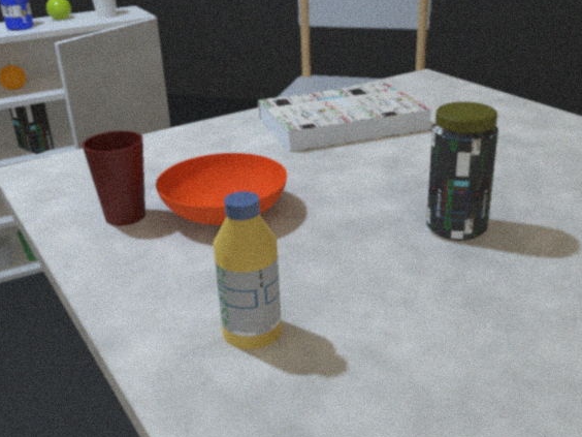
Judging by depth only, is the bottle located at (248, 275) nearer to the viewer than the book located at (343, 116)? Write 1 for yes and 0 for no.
1
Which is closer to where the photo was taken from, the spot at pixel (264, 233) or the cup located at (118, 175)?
the spot at pixel (264, 233)
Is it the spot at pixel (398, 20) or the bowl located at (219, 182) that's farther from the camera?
the spot at pixel (398, 20)
